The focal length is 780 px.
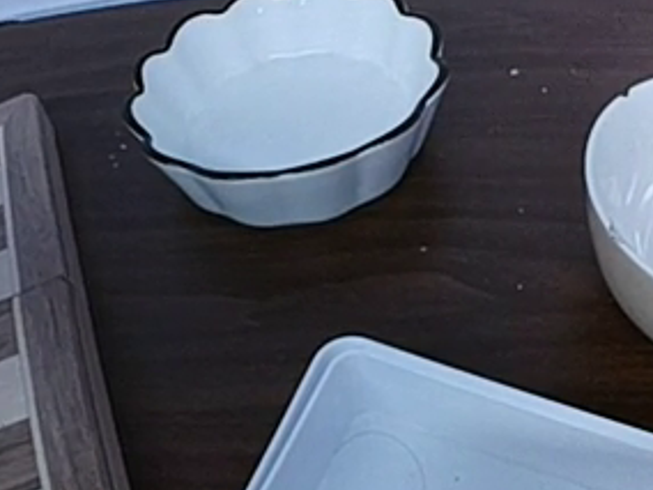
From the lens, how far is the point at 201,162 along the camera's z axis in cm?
35.3

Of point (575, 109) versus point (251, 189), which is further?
point (575, 109)

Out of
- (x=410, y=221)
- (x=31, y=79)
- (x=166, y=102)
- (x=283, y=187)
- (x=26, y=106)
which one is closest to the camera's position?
(x=283, y=187)

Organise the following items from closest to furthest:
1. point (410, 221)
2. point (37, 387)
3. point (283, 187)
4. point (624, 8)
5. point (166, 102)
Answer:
point (37, 387), point (283, 187), point (410, 221), point (166, 102), point (624, 8)

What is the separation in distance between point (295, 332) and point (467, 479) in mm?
90

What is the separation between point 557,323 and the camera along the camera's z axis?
28.4cm

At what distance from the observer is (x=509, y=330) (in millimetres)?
285

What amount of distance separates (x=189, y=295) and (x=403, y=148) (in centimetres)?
10.5

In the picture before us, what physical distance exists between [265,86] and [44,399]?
0.192 m

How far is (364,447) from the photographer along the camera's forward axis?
10.11 inches

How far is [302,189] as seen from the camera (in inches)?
11.84

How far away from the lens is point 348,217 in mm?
332

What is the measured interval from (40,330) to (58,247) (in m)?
0.041

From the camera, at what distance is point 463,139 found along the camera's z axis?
0.354 m

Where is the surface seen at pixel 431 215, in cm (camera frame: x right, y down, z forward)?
(4.4, -1.3, 32.7)

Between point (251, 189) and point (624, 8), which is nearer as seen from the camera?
point (251, 189)

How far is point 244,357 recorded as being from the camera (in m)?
0.292

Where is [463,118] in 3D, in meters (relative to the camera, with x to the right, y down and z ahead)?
(0.064, -0.060, 0.363)

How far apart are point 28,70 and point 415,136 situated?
0.869ft

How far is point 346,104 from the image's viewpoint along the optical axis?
36.4cm

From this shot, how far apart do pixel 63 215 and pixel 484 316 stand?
184 mm

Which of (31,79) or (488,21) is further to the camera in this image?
(31,79)

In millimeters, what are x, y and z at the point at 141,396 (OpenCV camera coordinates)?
(-70, 57, 287)
